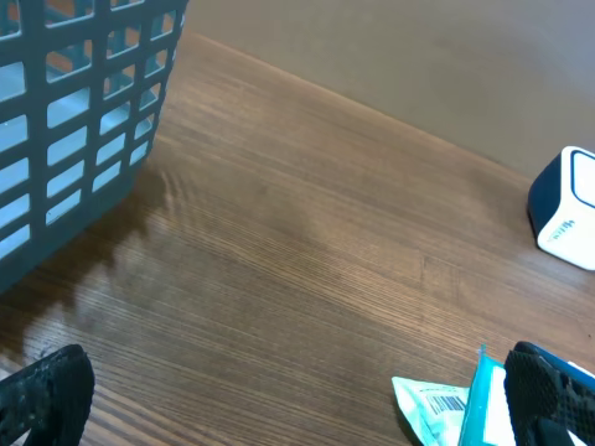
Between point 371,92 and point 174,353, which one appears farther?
point 371,92

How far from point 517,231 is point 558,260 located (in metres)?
0.054

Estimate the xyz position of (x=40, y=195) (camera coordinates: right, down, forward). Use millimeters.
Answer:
(-126, -14, 197)

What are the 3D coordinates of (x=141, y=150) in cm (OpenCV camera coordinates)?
(-10.8, -5.0, 28.1)

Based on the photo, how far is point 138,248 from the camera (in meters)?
0.285

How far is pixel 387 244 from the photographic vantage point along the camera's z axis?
37.7cm

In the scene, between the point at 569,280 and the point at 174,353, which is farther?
the point at 569,280

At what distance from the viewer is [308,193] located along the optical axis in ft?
1.292

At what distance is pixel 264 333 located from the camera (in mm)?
269

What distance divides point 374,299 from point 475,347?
9.0 cm

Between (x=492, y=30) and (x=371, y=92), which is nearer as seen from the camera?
(x=492, y=30)

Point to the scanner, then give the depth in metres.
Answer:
[581,208], 0.428 metres

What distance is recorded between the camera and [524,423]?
0.277 ft

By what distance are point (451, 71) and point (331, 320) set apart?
16.31 inches

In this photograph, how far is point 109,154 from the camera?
251 mm

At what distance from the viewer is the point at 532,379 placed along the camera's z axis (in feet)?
0.269

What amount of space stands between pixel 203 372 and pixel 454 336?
0.200 m

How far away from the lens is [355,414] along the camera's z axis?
0.814 ft
